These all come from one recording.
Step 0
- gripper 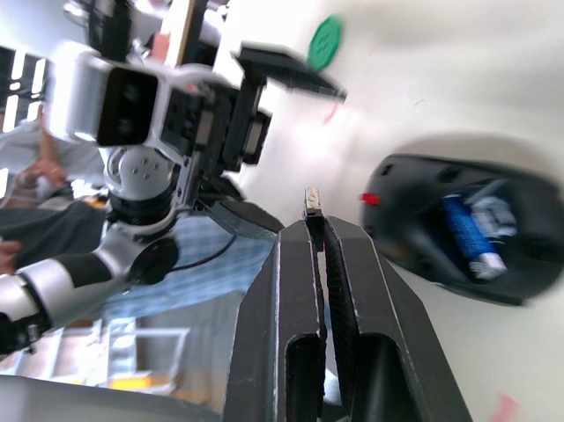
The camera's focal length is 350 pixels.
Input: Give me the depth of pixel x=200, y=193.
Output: Looks like 0.210 metres.
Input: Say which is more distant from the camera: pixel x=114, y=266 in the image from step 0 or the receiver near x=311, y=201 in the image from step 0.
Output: pixel x=114, y=266 in the image from step 0
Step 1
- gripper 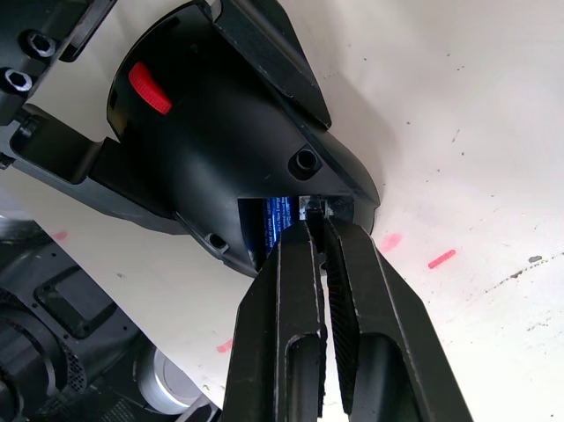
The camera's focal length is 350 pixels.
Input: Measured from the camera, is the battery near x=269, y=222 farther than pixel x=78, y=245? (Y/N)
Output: N
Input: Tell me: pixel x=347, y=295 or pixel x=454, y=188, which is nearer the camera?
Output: Pixel x=347, y=295, it seems.
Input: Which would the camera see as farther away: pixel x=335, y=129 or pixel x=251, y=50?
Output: Pixel x=335, y=129 is the more distant one.
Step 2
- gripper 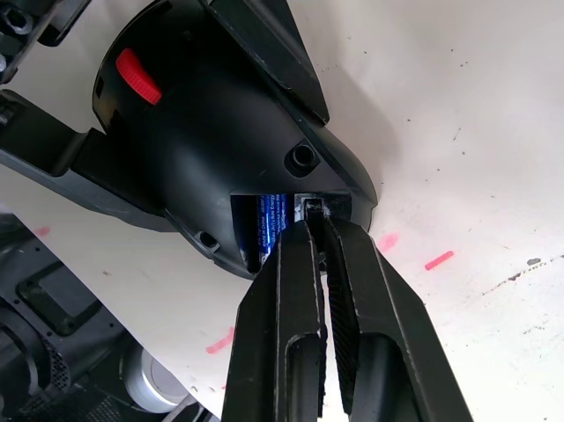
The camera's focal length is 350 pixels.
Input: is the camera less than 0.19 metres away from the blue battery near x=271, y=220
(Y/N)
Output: Y
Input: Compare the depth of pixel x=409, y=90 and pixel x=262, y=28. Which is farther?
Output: Looks like pixel x=409, y=90.
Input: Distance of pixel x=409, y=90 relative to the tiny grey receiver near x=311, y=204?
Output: Around 0.049 metres, point to point.
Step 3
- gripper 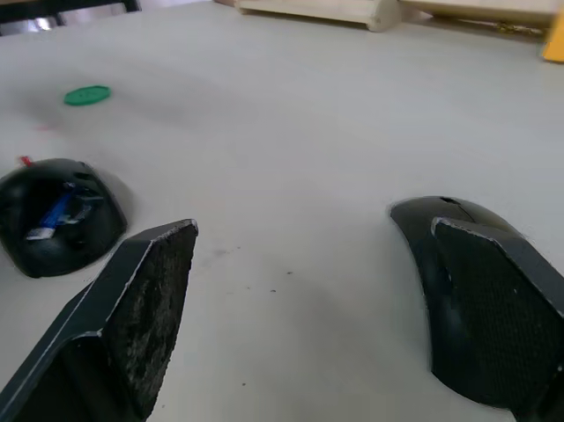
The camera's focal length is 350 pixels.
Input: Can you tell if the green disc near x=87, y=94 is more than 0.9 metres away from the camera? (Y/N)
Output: N
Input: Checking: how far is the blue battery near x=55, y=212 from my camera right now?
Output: Its depth is about 0.180 metres.
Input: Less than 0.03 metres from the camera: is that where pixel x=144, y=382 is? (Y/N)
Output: N
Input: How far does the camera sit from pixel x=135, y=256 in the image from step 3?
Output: Estimated at 0.068 metres.
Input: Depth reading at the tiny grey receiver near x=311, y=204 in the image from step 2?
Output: About 0.107 metres from the camera.
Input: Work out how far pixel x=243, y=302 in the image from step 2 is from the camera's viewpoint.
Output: Looks like 0.067 metres.
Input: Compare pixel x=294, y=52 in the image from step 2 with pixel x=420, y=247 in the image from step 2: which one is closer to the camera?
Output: Looks like pixel x=294, y=52 in the image from step 2.
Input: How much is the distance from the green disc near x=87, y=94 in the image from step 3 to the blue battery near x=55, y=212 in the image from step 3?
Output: Somewhere around 0.248 metres.
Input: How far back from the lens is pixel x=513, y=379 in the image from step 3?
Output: 0.066 metres, roughly.
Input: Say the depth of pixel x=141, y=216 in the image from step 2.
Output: Looks like 0.113 metres.
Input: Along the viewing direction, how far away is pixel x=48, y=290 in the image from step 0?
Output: I'd estimate 0.296 metres.
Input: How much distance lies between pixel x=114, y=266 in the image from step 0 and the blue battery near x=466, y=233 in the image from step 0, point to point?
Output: approx 0.310 metres
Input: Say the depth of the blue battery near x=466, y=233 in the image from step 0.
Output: 0.138 metres or so.
